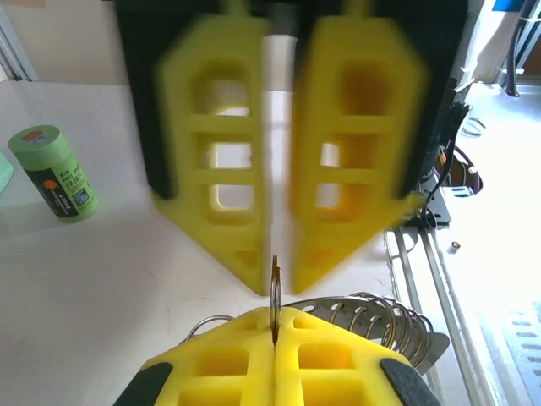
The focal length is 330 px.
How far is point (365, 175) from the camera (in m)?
0.07
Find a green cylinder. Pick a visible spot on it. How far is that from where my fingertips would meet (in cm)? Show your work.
Where the fingertips would meet: at (276, 326), depth ≈ 9.4 cm
Green cylinder: at (40, 147), depth ≈ 33.0 cm
Forward = object depth - fingertip depth = 33.0 - 9.4 = 23.6 cm
Right of the fingertips ≈ -23.3 cm
Down from the fingertips ≈ -9.0 cm
Straight-line distance = sqrt(forward^2 + right^2 + down^2) = sqrt(23.6^2 + (-23.3)^2 + (-9.0)^2) = 34.4 cm
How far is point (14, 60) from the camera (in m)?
0.71
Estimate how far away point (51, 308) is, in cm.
32.2
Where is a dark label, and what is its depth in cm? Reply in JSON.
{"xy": [44, 179], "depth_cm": 35.1}
